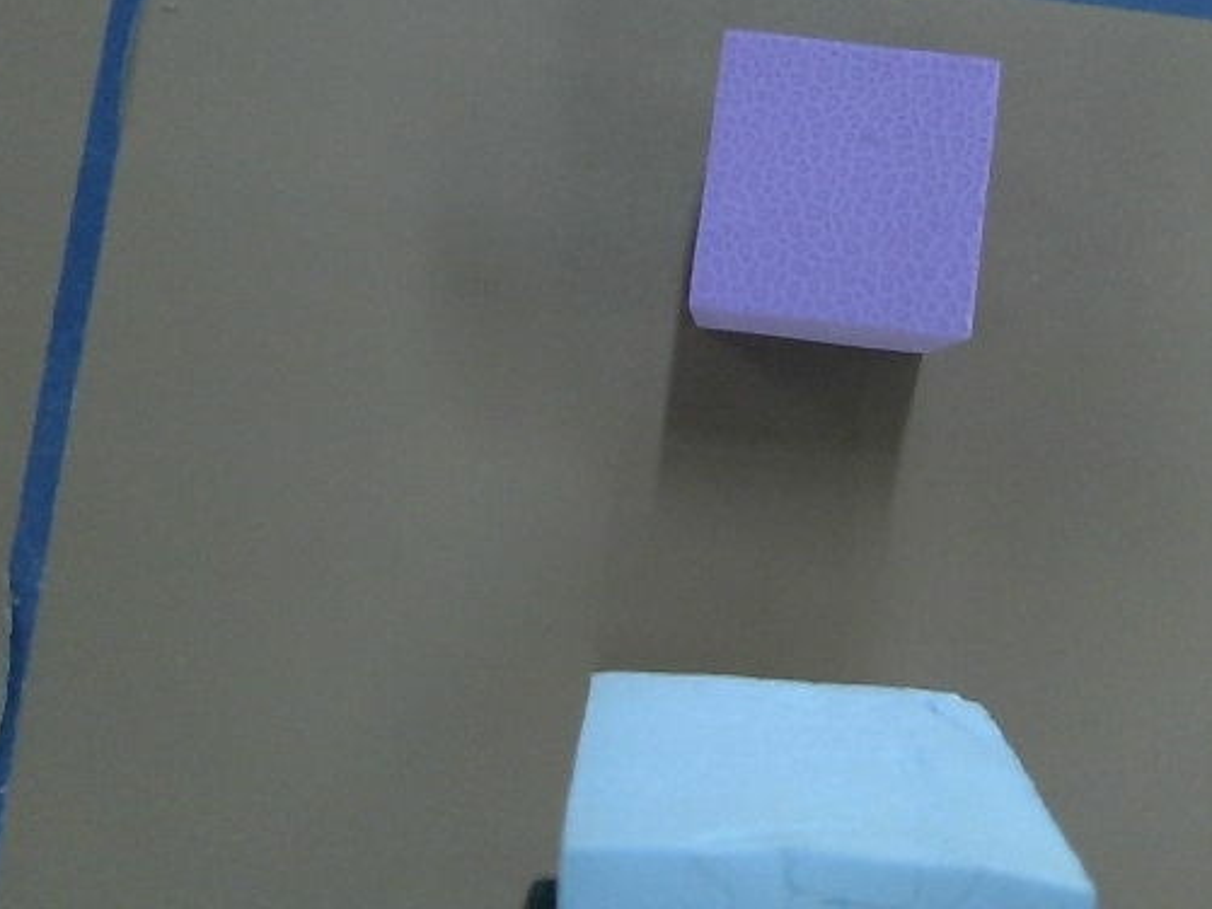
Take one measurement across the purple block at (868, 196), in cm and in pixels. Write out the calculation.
True size ≈ 5.9 cm
Endpoints: (708, 178), (984, 209)
Size in the image = √((984 − 708)² + (209 − 178)²) = 278 px
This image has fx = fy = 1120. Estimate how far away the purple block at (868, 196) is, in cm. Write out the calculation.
Depth = focal length × true size / size in the image = 1120 × 5.9 / 278 = 23.8 cm
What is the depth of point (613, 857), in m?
0.119
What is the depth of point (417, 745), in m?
0.294
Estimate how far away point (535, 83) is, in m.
0.304
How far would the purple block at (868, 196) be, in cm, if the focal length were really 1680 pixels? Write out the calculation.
Depth = focal length × true size / size in the image = 1680 × 5.9 / 278 = 35.7 cm
